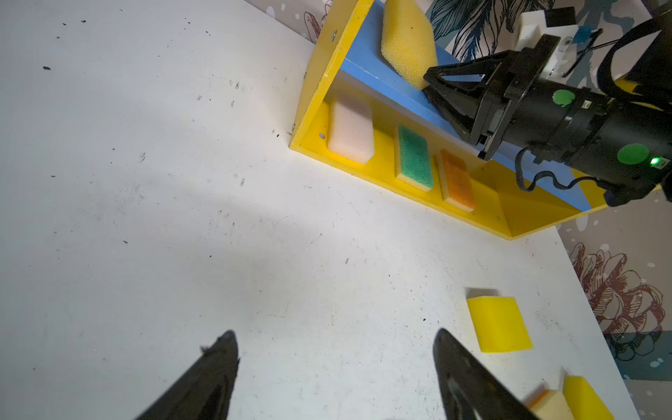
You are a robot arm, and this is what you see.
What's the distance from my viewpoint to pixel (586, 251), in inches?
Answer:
25.9 inches.
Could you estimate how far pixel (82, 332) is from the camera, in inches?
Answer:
6.9 inches.
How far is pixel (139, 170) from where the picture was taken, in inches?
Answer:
9.4 inches.
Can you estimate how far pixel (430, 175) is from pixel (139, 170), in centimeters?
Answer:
41.3 centimeters.
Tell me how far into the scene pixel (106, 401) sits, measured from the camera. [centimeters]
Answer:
16.6 centimeters.
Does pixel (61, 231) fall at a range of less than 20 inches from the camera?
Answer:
Yes.
